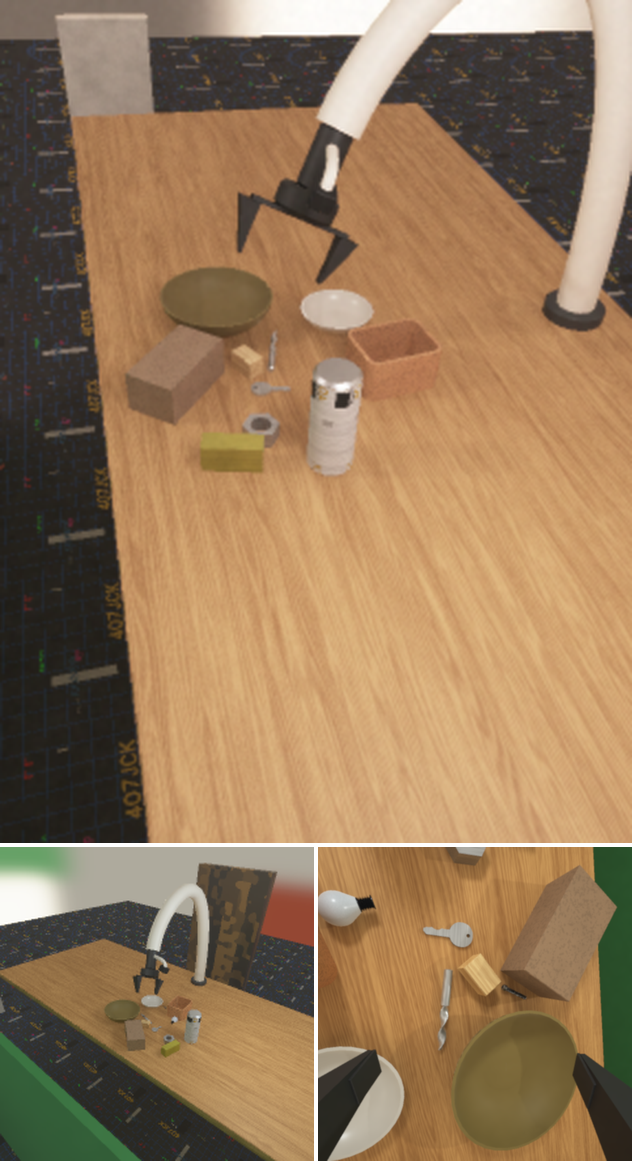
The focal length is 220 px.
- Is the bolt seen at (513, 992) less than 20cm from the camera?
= No
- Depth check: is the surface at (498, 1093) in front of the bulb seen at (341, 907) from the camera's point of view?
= No
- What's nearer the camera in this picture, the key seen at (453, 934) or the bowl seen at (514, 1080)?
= key
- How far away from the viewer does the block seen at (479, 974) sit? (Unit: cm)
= 21.8
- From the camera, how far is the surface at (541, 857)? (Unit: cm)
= 25.1
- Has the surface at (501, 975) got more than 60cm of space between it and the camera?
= No
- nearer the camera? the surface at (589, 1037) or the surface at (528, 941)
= surface at (528, 941)
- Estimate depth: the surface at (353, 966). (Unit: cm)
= 20.8
